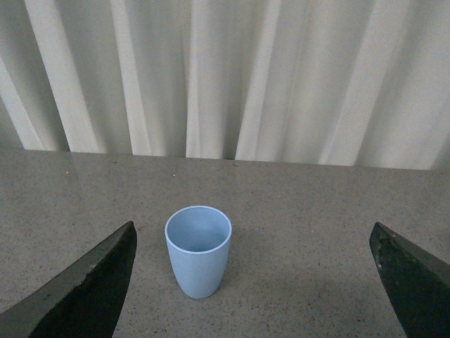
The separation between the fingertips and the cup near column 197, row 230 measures 0.293 m.
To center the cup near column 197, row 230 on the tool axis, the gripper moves 0.045 m to the left and 0.192 m down.
